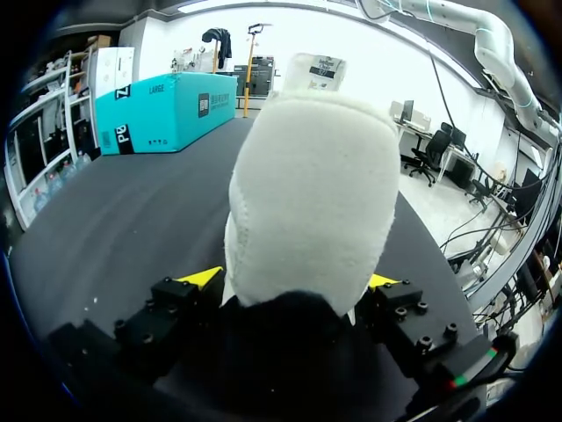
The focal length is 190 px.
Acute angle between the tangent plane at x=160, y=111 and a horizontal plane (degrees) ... 88
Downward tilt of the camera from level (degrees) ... 38
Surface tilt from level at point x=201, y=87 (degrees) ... 89
